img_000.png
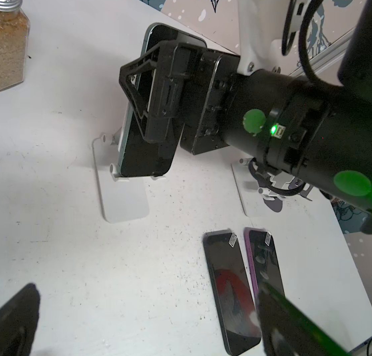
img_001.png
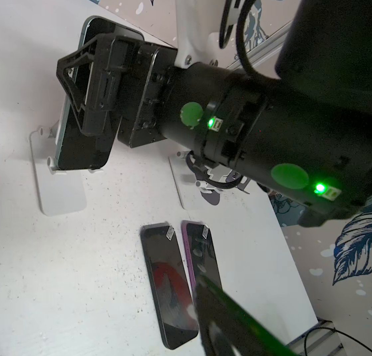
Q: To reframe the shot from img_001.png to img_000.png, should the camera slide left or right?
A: left
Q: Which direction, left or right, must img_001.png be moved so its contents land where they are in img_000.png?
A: right
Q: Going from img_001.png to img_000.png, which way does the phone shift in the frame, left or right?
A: right
